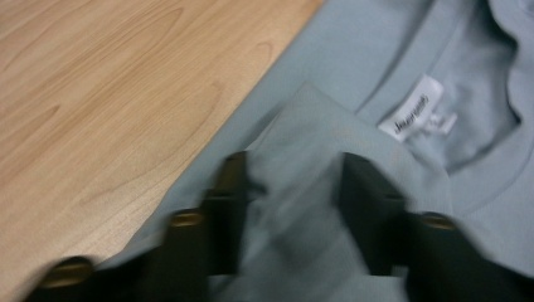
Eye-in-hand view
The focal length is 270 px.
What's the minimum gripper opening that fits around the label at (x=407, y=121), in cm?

I'd say 1.6cm.

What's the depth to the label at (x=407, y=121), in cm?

13.8cm from the camera.

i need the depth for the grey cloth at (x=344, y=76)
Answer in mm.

Approximately 151mm.

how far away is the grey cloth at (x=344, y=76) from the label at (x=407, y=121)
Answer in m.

About 0.041m.

